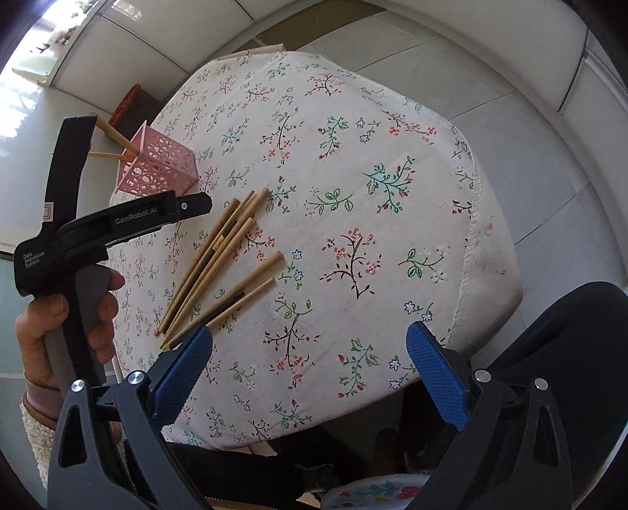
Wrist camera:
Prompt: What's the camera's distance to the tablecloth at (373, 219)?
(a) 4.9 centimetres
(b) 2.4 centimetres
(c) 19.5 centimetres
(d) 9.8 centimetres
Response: (c) 19.5 centimetres

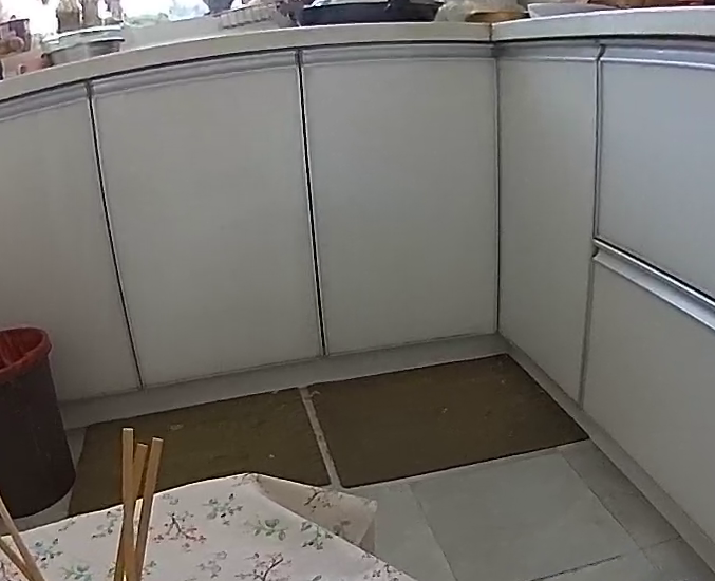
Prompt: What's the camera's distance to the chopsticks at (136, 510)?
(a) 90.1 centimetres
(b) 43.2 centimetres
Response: (b) 43.2 centimetres

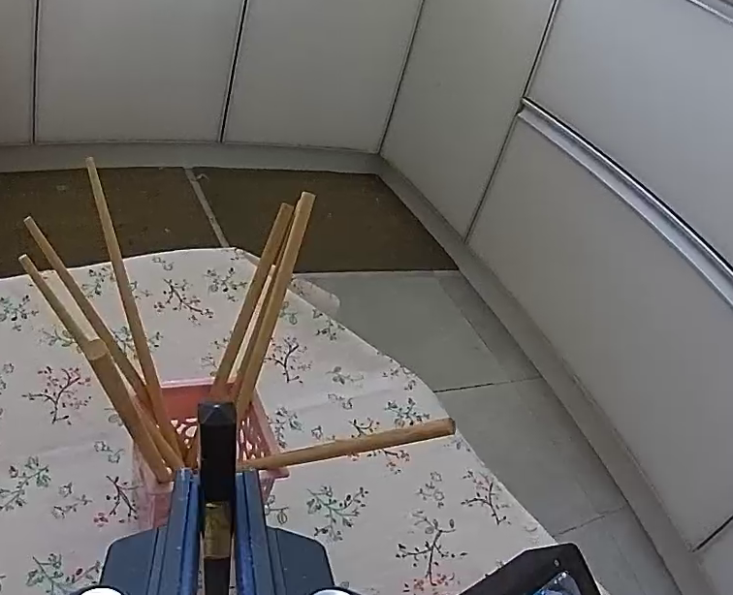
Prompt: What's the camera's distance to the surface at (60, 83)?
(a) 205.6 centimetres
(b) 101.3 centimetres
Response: (b) 101.3 centimetres

